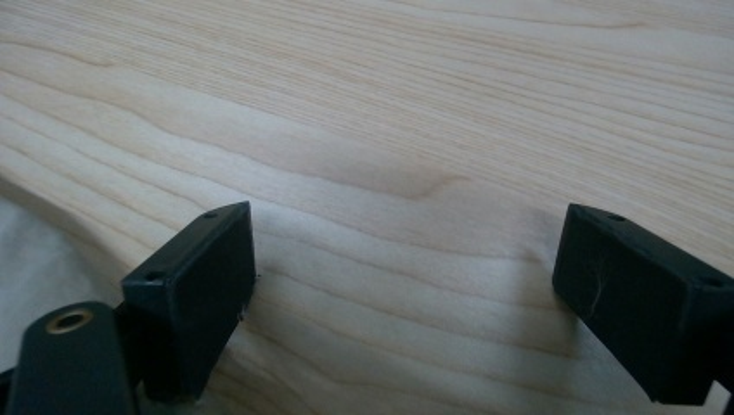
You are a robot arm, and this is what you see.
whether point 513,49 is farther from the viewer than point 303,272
yes
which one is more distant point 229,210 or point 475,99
point 475,99
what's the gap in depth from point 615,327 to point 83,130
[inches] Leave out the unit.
2.2
